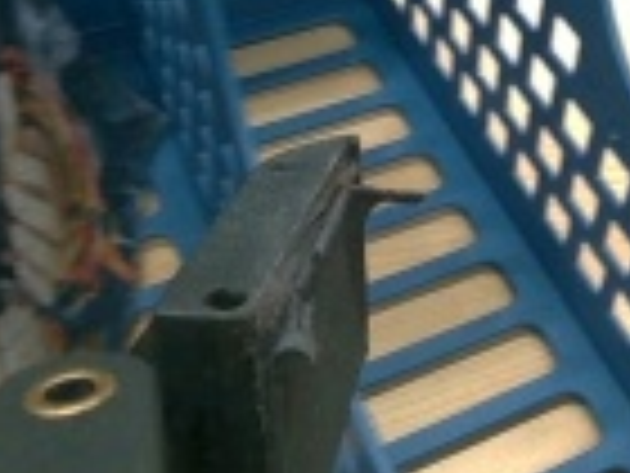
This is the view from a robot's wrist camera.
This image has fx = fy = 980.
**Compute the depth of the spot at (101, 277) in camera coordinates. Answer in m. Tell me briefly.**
The distance between the lens and the spot at (101, 277) is 0.262 m.

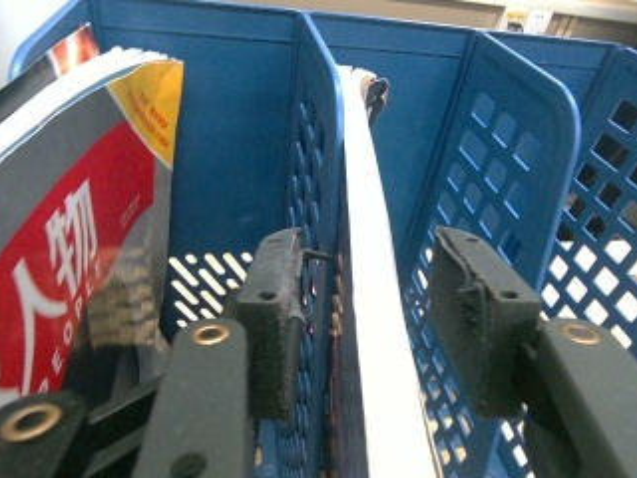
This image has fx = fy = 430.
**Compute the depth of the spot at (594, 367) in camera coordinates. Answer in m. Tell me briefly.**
The distance between the lens and the spot at (594, 367) is 0.060 m.

